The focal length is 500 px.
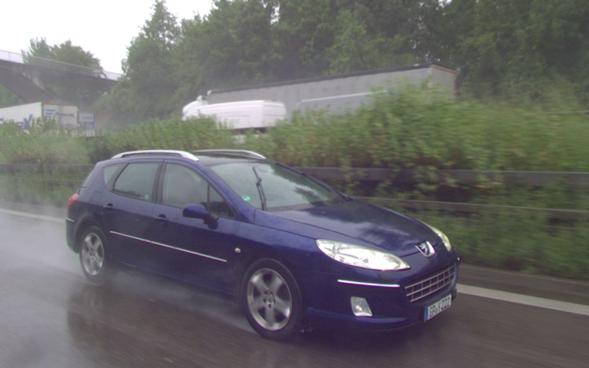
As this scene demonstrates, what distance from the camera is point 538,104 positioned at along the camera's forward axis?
6.79 metres

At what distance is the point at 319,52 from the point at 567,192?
38.9 m

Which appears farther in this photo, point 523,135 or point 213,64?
point 213,64

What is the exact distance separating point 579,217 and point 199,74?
41.5 meters

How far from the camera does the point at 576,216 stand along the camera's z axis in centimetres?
606

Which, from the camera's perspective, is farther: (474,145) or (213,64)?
(213,64)

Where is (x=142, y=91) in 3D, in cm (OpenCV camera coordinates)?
(-1671, -985, 5307)

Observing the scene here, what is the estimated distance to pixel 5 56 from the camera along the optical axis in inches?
1953

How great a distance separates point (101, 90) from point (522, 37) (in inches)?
2099

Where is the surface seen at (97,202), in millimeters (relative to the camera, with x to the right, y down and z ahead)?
(-2218, 199, 5471)

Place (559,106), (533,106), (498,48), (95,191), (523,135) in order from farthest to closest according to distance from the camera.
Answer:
(498,48) → (533,106) → (523,135) → (559,106) → (95,191)

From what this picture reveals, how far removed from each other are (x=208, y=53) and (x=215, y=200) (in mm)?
40640

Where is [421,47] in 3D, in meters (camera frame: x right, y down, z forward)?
(10.30, -10.85, 40.43)

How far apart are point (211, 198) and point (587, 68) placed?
2917 cm

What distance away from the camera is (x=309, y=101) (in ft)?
65.1

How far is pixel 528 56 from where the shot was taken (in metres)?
28.6

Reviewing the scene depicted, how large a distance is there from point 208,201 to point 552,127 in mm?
4543

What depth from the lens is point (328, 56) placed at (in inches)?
1515

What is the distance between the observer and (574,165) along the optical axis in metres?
6.38

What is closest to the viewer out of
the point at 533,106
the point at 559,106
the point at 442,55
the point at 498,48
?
the point at 559,106

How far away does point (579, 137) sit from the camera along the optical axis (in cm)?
646

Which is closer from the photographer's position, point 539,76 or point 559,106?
point 559,106

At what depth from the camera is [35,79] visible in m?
53.2
